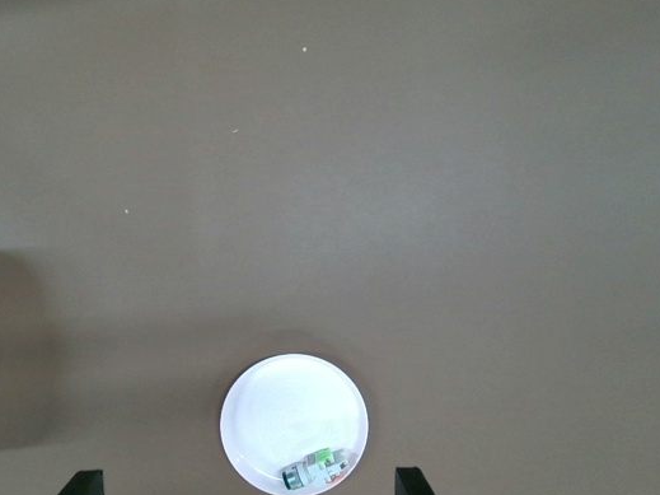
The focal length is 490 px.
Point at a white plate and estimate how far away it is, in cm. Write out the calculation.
Location: (274, 418)
Opposite edges: (220, 426), (368, 426)
Size in pixels = 368 − 220 = 148 px
True size ≈ 18.5 cm
Depth = focal length × true size / size in pixels = 490 × 18.5 / 148 = 61.2 cm
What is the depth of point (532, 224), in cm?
60.3
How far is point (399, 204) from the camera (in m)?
0.605
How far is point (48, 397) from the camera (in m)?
0.633
